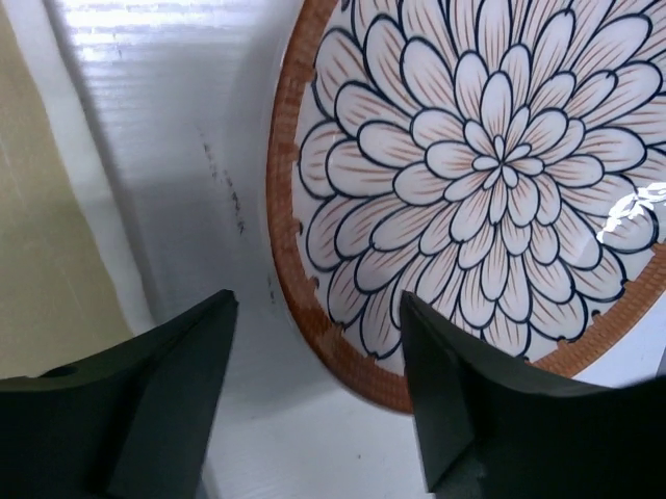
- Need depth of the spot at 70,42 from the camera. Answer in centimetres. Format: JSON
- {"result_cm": 10.7}
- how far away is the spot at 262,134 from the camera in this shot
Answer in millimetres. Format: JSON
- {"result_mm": 134}
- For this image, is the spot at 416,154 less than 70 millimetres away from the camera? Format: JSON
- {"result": false}
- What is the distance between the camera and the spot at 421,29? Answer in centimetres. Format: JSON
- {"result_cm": 13.5}
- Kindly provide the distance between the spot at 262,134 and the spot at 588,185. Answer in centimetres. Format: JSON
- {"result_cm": 15.0}
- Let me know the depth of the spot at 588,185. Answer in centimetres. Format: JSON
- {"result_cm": 18.6}
